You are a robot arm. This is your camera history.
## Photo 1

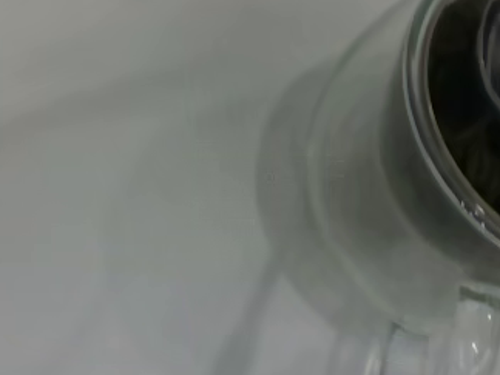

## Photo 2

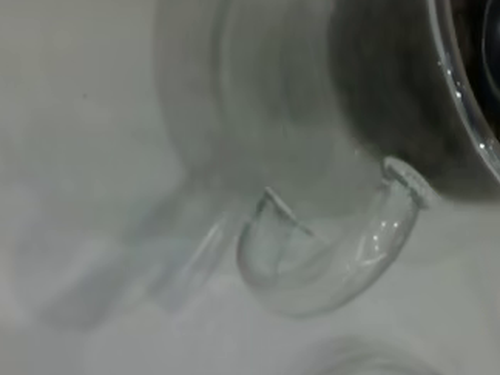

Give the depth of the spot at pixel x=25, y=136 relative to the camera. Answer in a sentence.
The distance between the lens and the spot at pixel x=25, y=136 is 0.212 metres.

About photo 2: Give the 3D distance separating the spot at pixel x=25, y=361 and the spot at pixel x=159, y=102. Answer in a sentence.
As the crow flies, the spot at pixel x=25, y=361 to the spot at pixel x=159, y=102 is 0.072 metres.

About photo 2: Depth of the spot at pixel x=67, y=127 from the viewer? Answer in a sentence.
Judging by eye, the spot at pixel x=67, y=127 is 0.219 metres from the camera.

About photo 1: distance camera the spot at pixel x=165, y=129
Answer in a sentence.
Judging by eye, the spot at pixel x=165, y=129 is 0.279 metres from the camera.

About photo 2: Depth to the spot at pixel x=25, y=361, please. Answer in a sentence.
The estimated depth of the spot at pixel x=25, y=361 from the camera is 0.204 metres.

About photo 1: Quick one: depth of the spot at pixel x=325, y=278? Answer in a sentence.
The z-distance from the camera to the spot at pixel x=325, y=278 is 0.278 metres.

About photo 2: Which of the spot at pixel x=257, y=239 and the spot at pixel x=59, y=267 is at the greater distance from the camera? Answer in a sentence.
Between the spot at pixel x=257, y=239 and the spot at pixel x=59, y=267, the greater distance from the camera belongs to the spot at pixel x=257, y=239.

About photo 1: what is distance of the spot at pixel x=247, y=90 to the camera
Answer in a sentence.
The spot at pixel x=247, y=90 has a depth from the camera of 0.291 metres.

